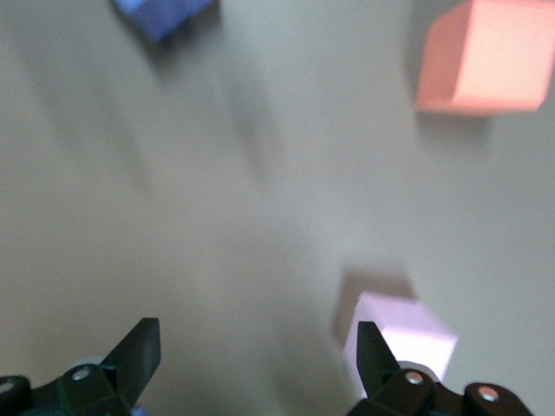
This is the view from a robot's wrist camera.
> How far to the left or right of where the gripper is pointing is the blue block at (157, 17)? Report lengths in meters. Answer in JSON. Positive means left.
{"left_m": 0.070}
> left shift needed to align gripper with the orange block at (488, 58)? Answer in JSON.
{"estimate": false}
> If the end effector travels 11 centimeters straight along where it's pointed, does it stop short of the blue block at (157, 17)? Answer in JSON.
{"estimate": false}
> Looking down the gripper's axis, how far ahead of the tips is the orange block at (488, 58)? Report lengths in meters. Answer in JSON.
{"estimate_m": 0.060}
